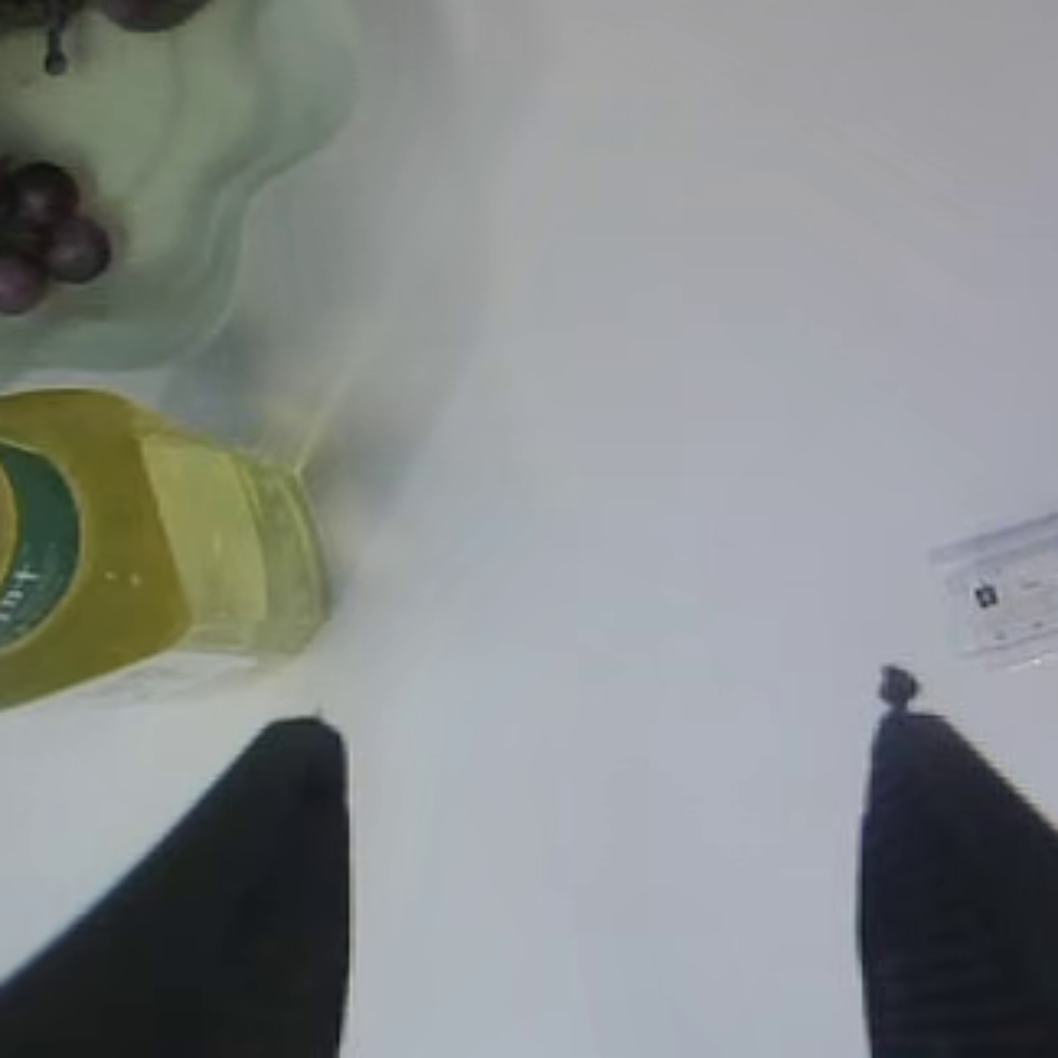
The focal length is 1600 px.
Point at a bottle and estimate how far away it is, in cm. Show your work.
Location: (31, 546)
Endpoints: (3, 398), (11, 708)
Apparent span = √((11 − 3)² + (708 − 398)²) = 310 px
Real span ≈ 6.1 cm
Distance = focal length × real span ÷ apparent span = 1600 × 6.1 ÷ 310 = 31.5 cm
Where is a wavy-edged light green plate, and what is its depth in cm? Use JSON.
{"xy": [174, 122], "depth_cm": 47.1}
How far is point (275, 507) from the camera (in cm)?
42.0
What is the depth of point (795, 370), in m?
0.447
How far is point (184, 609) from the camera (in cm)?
32.8
